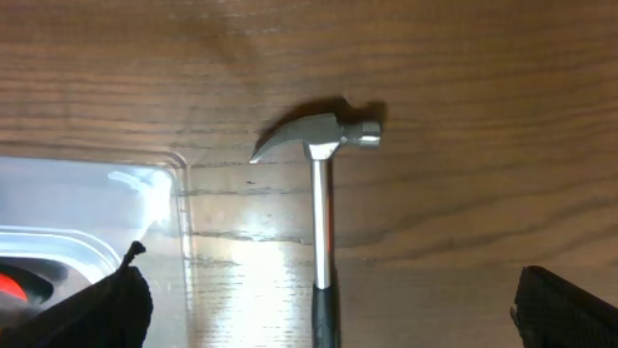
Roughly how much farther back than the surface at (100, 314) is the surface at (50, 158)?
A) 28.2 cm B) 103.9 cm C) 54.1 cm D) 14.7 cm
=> D)
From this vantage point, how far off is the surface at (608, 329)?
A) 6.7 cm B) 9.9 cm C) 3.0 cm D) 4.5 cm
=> A)
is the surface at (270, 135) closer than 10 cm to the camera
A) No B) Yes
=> A)
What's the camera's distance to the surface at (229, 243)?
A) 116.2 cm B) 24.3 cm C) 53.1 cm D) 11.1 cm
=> B)
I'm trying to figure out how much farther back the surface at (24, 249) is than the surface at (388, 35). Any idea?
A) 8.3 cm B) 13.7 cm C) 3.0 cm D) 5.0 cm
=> D)
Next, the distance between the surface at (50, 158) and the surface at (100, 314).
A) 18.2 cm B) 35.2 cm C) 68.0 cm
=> A)
